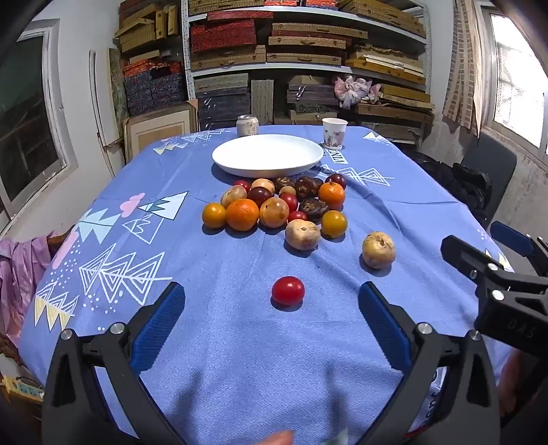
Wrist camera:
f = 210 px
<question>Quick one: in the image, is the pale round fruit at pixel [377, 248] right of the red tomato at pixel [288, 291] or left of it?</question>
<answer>right</answer>
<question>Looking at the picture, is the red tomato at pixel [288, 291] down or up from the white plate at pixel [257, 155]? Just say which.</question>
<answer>down</answer>
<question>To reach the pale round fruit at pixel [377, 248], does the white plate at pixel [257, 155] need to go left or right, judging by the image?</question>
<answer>right</answer>
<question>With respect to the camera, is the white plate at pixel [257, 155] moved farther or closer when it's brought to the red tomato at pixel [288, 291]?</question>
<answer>closer</answer>
